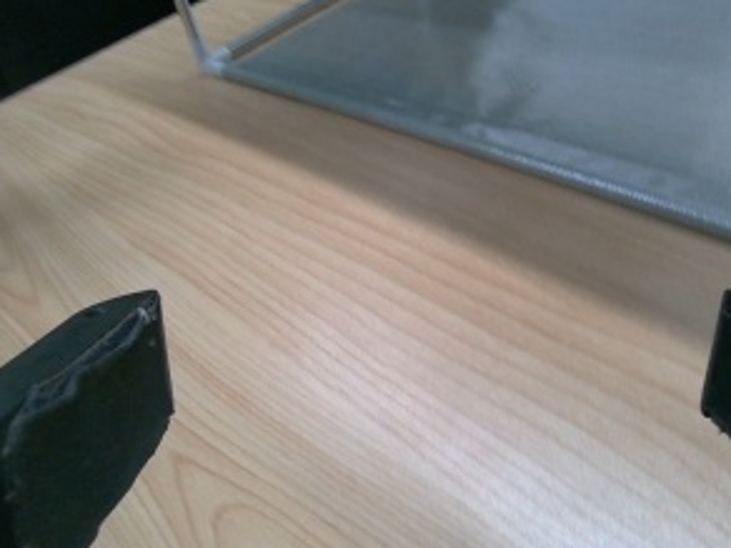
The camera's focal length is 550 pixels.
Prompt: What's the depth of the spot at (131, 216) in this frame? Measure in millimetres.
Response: Its depth is about 322 millimetres.

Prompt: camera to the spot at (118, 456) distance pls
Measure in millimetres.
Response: Maybe 71 millimetres.

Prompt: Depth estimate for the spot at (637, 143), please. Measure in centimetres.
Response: 26.7 centimetres, roughly.

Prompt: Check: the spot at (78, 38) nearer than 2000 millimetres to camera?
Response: yep

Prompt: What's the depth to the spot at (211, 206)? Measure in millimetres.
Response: Maybe 311 millimetres.

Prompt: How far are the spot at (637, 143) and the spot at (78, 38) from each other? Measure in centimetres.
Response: The distance is about 128.0 centimetres.

